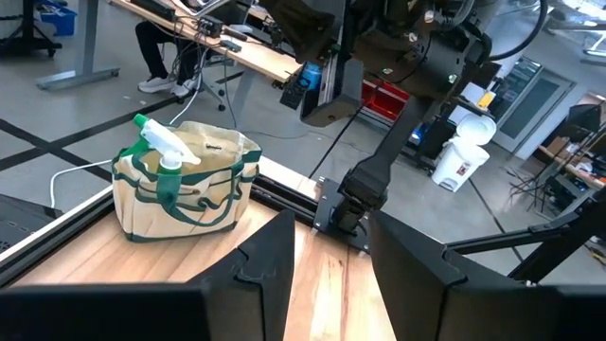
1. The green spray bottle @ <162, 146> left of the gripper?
Yes
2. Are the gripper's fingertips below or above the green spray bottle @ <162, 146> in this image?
Below
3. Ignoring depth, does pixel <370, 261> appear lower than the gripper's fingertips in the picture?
Yes
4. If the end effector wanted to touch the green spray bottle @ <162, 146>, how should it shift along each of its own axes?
Left by 19.4 cm, down by 4.5 cm, forward by 28.0 cm
